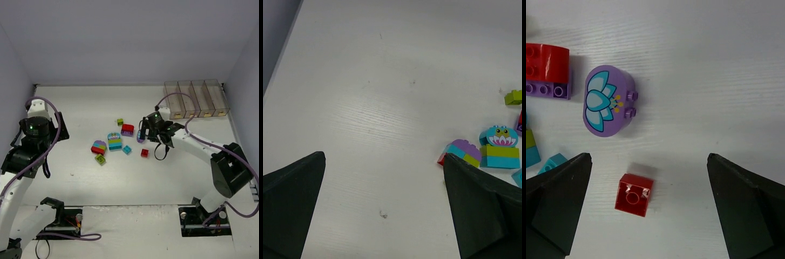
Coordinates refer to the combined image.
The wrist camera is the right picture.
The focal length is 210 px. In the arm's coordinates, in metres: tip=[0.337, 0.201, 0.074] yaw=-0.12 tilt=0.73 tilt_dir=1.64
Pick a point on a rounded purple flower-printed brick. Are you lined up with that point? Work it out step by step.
Rounded purple flower-printed brick: pixel (608, 108)
Where the gripper would land if lowered straight down: (660, 140)
Error right in the picture ≈ -0.040 m
Error up in the picture ≈ 0.033 m
Picture right, in the arm's axes = (cos(yaw), sin(yaw)) = (cos(-0.12), sin(-0.12)) = (0.993, -0.120)
Picture up, in the arm's axes = (-sin(yaw), cos(yaw)) = (0.120, 0.993)
Move = error right × picture right + error up × picture up = -0.040 × (0.993, -0.120) + 0.033 × (0.120, 0.993) = (-0.036, 0.038) m
Target = tip + move = (0.337, 0.201) + (-0.036, 0.038) = (0.301, 0.239) m
Length of the move = √((-0.036)² + 0.038²) = 0.052 m
Lined up (within 0.02 m)? 0.052 ≥ 0.02, so no
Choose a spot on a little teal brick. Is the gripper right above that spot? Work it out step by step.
Little teal brick: pixel (553, 162)
Where the gripper would land if lowered straight down: (660, 140)
Error right in the picture ≈ -0.108 m
Error up in the picture ≈ -0.022 m
Picture right, in the arm's axes = (cos(yaw), sin(yaw)) = (cos(-0.12), sin(-0.12)) = (0.993, -0.120)
Picture up, in the arm's axes = (-sin(yaw), cos(yaw)) = (0.120, 0.993)
Move = error right × picture right + error up × picture up = -0.108 × (0.993, -0.120) + (-0.022) × (0.120, 0.993) = (-0.110, -0.009) m
Target = tip + move = (0.337, 0.201) + (-0.110, -0.009) = (0.227, 0.192) m
Length of the move = √((-0.110)² + (-0.009)²) = 0.110 m
Lined up (within 0.02 m)? 0.110 ≥ 0.02, so no
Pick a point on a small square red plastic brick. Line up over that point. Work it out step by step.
Small square red plastic brick: pixel (634, 194)
Where the gripper would land if lowered straight down: (660, 140)
Error right in the picture ≈ -0.025 m
Error up in the picture ≈ -0.054 m
Picture right, in the arm's axes = (cos(yaw), sin(yaw)) = (cos(-0.12), sin(-0.12)) = (0.993, -0.120)
Picture up, in the arm's axes = (-sin(yaw), cos(yaw)) = (0.120, 0.993)
Move = error right × picture right + error up × picture up = -0.025 × (0.993, -0.120) + (-0.054) × (0.120, 0.993) = (-0.031, -0.051) m
Target = tip + move = (0.337, 0.201) + (-0.031, -0.051) = (0.306, 0.150) m
Length of the move = √((-0.031)² + (-0.051)²) = 0.060 m
Lined up already (within 0.02 m)? 0.060 ≥ 0.02, so no
